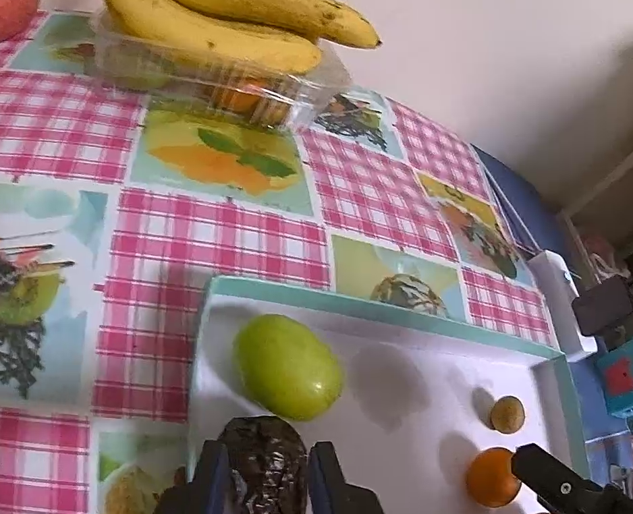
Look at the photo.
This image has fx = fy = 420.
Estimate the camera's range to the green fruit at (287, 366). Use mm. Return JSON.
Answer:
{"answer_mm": 159}
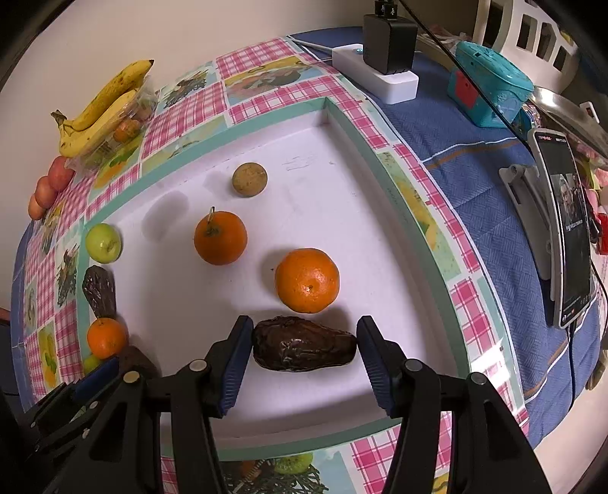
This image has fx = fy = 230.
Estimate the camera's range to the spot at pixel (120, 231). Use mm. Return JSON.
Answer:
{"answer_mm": 191}
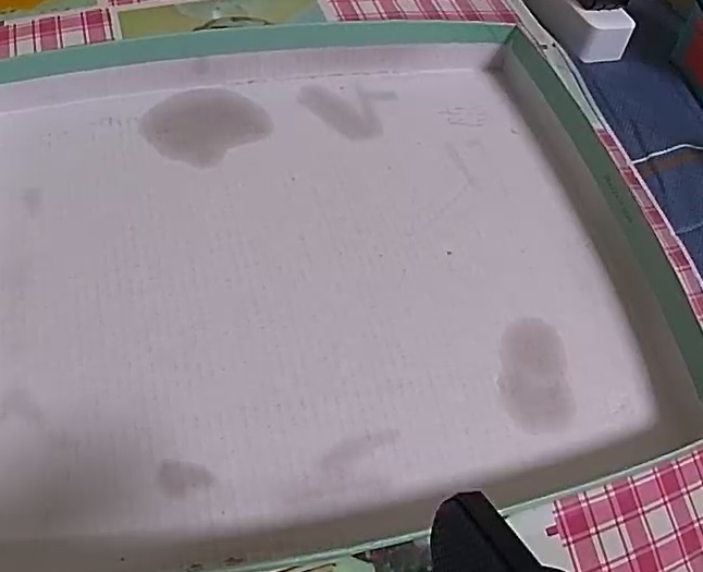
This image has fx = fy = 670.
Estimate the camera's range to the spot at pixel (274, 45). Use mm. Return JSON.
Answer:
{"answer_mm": 309}
